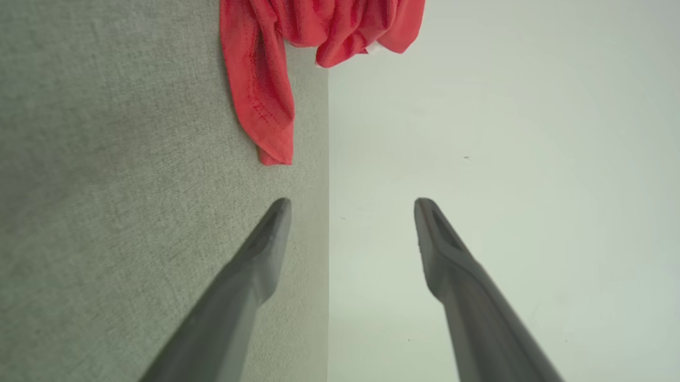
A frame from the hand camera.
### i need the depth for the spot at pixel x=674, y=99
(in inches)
18.6 inches

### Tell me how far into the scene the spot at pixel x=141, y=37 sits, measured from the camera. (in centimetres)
10.4 centimetres

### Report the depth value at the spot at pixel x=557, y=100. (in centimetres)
50.4 centimetres

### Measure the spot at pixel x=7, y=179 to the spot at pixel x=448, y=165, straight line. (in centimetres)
59.3 centimetres

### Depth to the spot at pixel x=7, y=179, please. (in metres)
0.080 metres

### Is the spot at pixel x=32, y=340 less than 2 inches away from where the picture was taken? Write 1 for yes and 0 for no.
0

